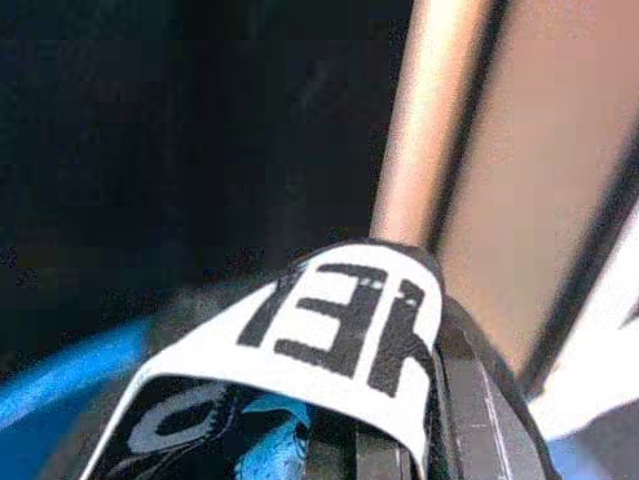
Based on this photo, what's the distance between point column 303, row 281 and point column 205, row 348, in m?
0.018 metres
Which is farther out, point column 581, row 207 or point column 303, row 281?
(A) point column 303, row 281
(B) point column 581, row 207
B
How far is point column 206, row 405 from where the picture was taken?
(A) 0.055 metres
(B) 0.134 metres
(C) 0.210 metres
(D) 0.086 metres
D
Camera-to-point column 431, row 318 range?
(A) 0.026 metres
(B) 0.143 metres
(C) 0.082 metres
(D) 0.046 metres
C
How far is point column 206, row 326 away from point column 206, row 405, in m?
0.017 metres
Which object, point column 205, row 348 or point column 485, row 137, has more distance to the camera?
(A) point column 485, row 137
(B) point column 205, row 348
A
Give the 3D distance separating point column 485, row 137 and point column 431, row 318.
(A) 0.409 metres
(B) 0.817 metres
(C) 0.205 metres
B
